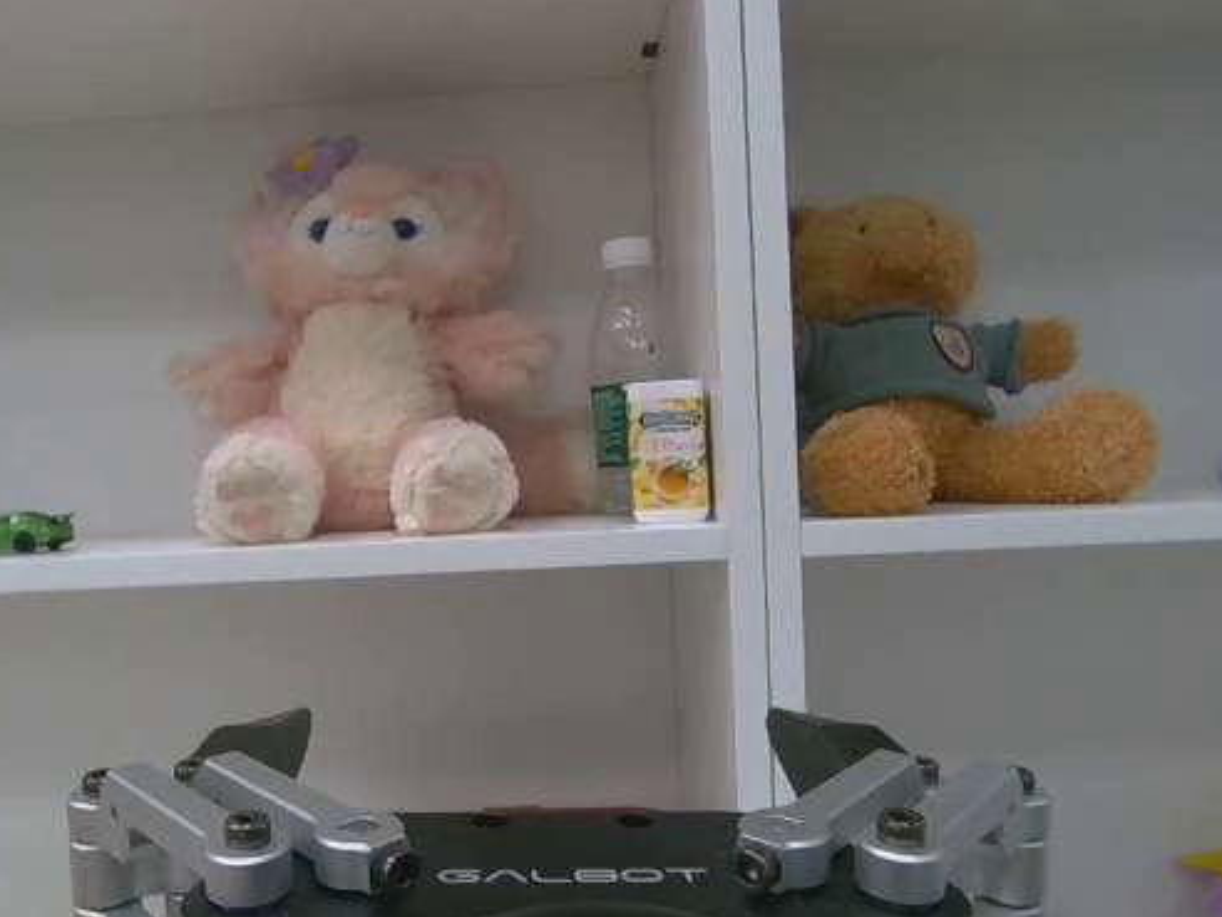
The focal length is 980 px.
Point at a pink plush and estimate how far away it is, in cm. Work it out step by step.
Pixel: (368, 421)
Edges: (176, 369), (519, 316)
Size in pixels = √((519 - 176)² + (369 - 316)²) = 347 px
True size ≈ 22.6 cm
Distance = focal length × true size / size in pixels = 980 × 22.6 / 347 = 63.8 cm
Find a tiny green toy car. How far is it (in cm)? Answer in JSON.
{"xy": [31, 528], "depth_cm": 56.9}
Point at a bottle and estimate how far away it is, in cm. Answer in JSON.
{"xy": [627, 354], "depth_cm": 61.8}
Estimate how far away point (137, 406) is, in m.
0.763
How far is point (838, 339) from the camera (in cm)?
63.9
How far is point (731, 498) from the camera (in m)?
0.513
